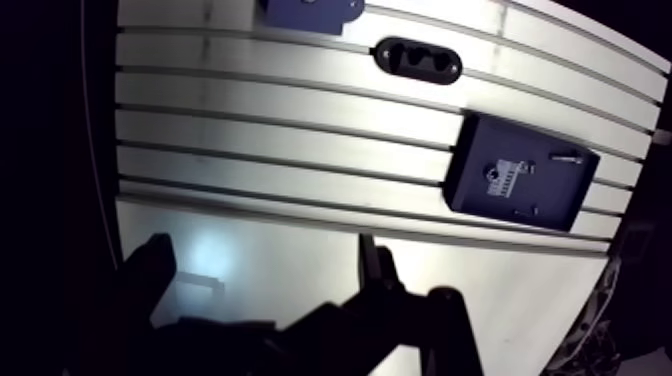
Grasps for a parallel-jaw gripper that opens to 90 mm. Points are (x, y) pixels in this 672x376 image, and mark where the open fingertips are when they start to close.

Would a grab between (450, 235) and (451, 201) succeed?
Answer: No

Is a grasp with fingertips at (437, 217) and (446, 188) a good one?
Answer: No

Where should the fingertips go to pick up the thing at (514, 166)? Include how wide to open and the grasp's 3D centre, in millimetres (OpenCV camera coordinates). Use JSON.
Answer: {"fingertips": [[506, 225], [515, 199]], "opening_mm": 42, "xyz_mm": [253, 20, 501]}

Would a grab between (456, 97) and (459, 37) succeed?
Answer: No

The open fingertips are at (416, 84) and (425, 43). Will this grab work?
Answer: Yes

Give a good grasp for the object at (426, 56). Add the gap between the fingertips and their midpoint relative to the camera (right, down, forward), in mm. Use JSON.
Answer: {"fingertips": [[415, 88], [423, 39]], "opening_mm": 59, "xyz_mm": [100, -153, 411]}

